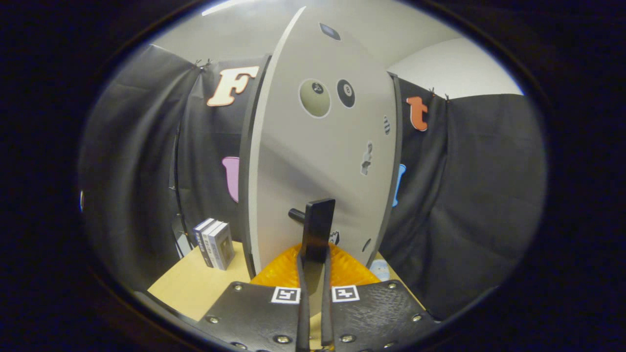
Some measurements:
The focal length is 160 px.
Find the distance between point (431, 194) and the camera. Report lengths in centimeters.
84.1

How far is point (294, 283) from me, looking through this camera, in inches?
3.1

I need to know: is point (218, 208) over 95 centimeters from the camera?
no

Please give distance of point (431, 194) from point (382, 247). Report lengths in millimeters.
512

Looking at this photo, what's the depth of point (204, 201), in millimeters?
742

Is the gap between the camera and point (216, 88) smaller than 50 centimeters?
no

